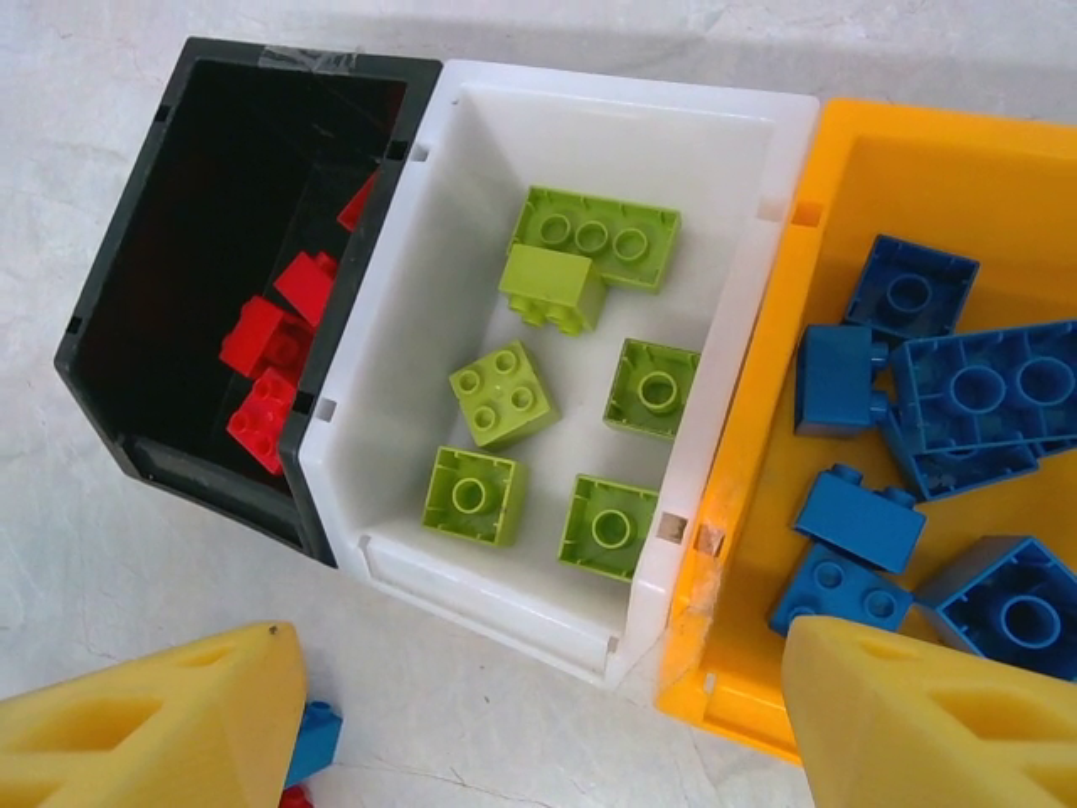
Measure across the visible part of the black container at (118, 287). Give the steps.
Physical size ≈ 18.1 cm
Opposite edges: (187, 498), (284, 49)
Size in pixels = √((284 − 187)² + (498 − 49)²) = 459 px
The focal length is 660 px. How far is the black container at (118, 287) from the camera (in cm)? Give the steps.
Distance = focal length × physical size / size in pixels = 660 × 18.1 / 459 = 26.0 cm
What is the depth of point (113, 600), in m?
0.317
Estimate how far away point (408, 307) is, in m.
0.224
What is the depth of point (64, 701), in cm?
6.9
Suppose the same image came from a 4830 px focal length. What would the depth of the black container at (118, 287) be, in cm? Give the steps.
Distance = focal length × physical size / size in pixels = 4830 × 18.1 / 459 = 190.5 cm
